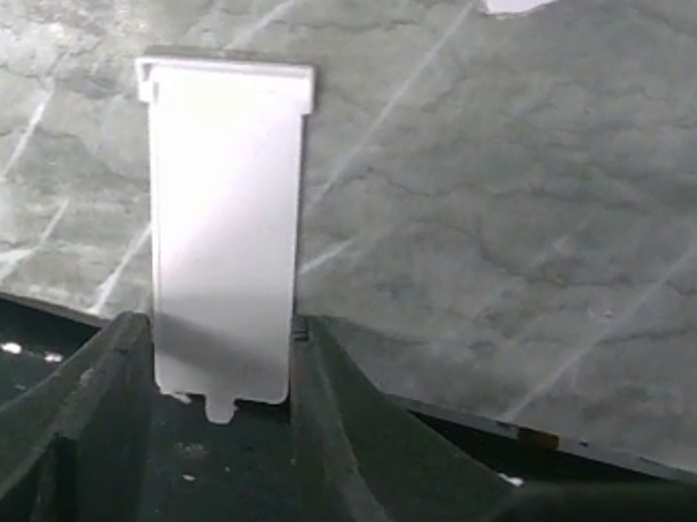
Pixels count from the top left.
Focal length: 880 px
the spot at column 259, row 263 observed depth:
0.146 m.
nearer the camera, the spot at column 216, row 299 or the spot at column 360, row 17:
The spot at column 360, row 17.
camera-to-spot at column 525, row 90 distance:
0.131 m.
true distance the spot at column 216, row 299 to the spot at column 259, row 263:
0.011 m.
the spot at column 208, row 445 depth (from camera):
0.166 m.
the spot at column 33, row 441 compared to the spot at column 185, row 228, nearer:
The spot at column 33, row 441.
est. distance the spot at column 360, row 17 to the spot at column 525, row 90:
0.026 m.
